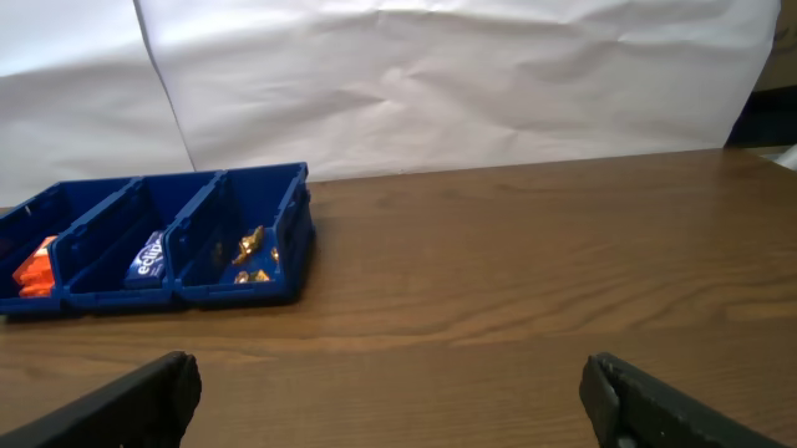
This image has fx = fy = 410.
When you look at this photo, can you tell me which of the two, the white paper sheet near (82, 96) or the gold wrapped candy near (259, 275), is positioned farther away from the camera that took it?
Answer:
My answer is the white paper sheet.
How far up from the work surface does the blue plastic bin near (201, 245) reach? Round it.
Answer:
I'd say 8 centimetres.
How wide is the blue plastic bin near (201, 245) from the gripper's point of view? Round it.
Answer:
I'd put it at 15 centimetres.
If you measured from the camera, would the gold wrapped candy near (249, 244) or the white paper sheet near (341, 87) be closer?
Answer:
That would be the gold wrapped candy.
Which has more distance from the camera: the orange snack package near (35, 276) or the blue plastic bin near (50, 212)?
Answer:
The blue plastic bin is the more distant one.
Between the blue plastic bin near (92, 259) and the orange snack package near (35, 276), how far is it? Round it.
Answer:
Looks like 6 centimetres.
